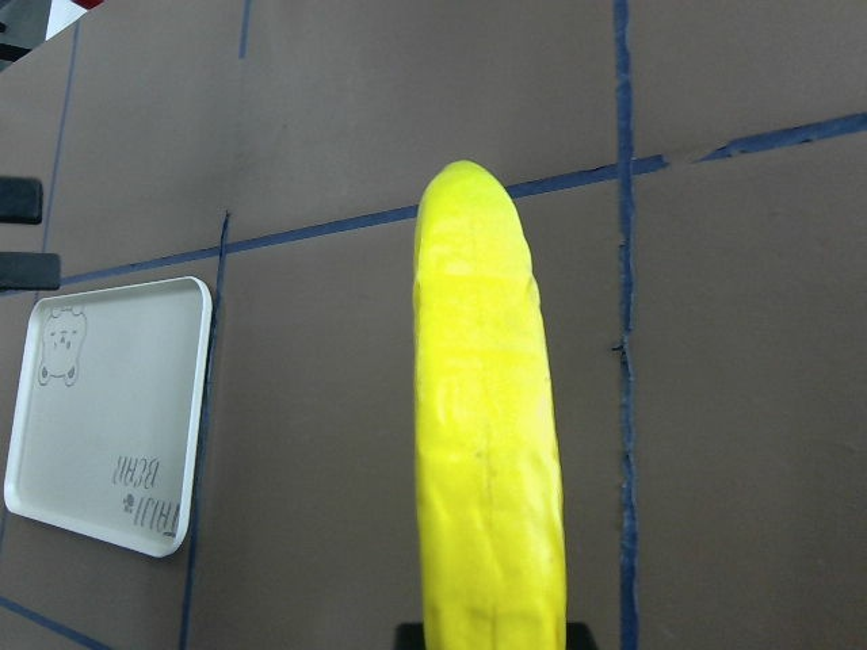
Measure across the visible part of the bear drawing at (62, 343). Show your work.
Physical size ≈ 9.0 cm
Opposite edges: (59, 378), (67, 307)
Apparent size = √((67 − 59)² + (378 − 307)²) = 71 px
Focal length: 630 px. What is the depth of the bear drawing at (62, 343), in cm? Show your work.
Depth = focal length × physical size ÷ apparent size = 630 × 9.0 ÷ 71 = 79.9 cm
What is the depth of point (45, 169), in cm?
90.3
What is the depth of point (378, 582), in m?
0.45
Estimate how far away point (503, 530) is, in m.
0.12
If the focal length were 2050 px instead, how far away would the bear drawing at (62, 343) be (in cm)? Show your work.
Depth = focal length × physical size ÷ apparent size = 2050 × 9.0 ÷ 71 = 259.9 cm
